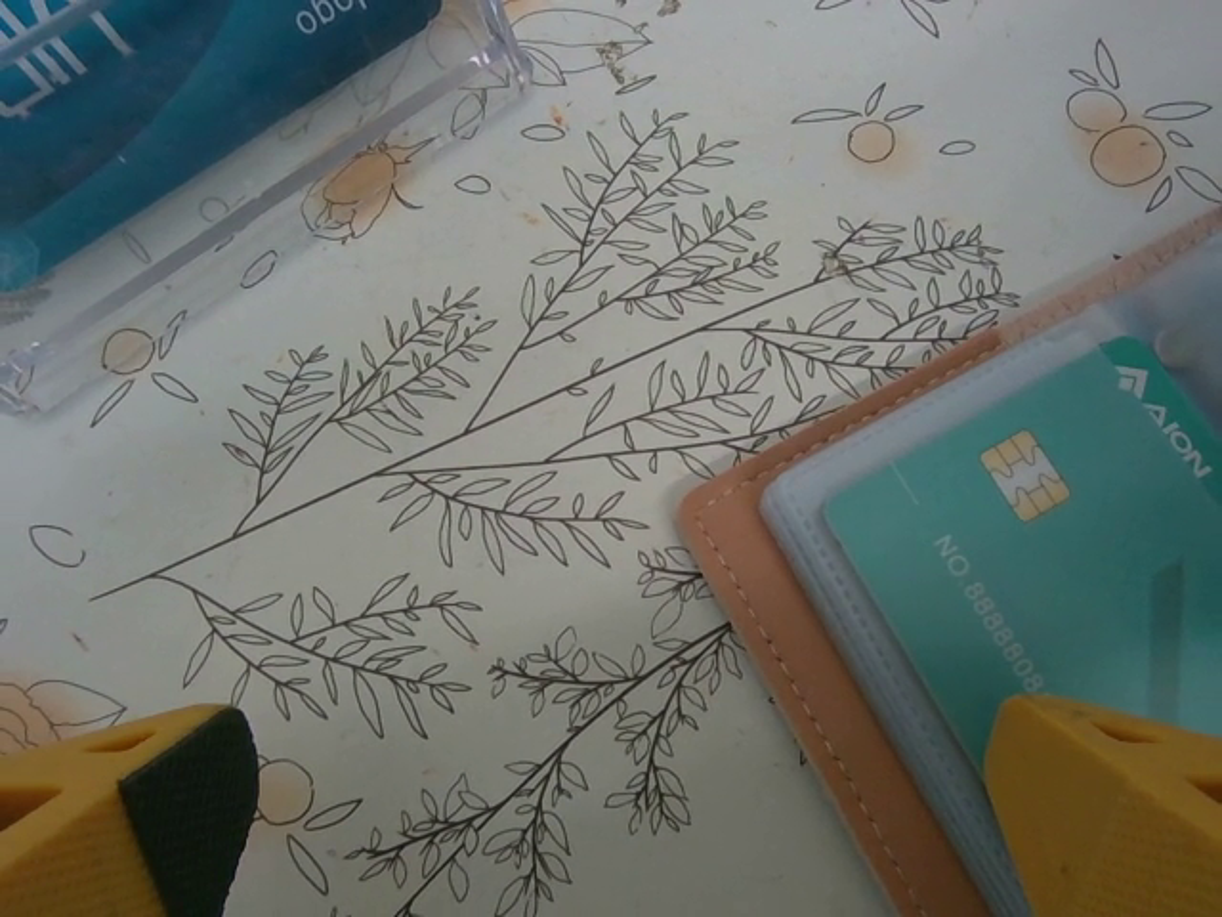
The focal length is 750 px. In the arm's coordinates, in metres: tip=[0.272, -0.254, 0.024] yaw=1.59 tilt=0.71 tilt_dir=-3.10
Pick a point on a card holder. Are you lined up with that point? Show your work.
Card holder: pixel (764, 631)
Where the gripper would land if it went straight down: (621, 727)
Error right in the picture ≈ 0.020 m
Error up in the picture ≈ 0.013 m
Picture right, in the arm's axes = (cos(yaw), sin(yaw)) = (cos(1.59), sin(1.59)) = (-0.019, 1.000)
Picture up, in the arm's axes = (-sin(yaw), cos(yaw)) = (-1.000, -0.019)
Move = error right × picture right + error up × picture up = 0.020 × (-0.019, 1.000) + 0.013 × (-1.000, -0.019) = (-0.013, 0.020) m
Goal = tip + move = (0.272, -0.254) + (-0.013, 0.020) = (0.259, -0.234) m
Distance to move = √((-0.013)² + 0.020²) = 0.024 m
Lined up (within 0.02 m)? 0.024 ≥ 0.02, so no
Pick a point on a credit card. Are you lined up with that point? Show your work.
Credit card: pixel (1089, 554)
Where the gripper would land if it went straight down: (621, 727)
Error right in the picture ≈ 0.064 m
Error up in the picture ≈ 0.022 m
Picture right, in the arm's axes = (cos(yaw), sin(yaw)) = (cos(1.59), sin(1.59)) = (-0.019, 1.000)
Picture up, in the arm's axes = (-sin(yaw), cos(yaw)) = (-1.000, -0.019)
Move = error right × picture right + error up × picture up = 0.064 × (-0.019, 1.000) + 0.022 × (-1.000, -0.019) = (-0.023, 0.064) m
Goal = tip + move = (0.272, -0.254) + (-0.023, 0.064) = (0.249, -0.190) m
Distance to move = √((-0.023)² + 0.064²) = 0.068 m
Lined up (within 0.02 m)? 0.068 ≥ 0.02, so no
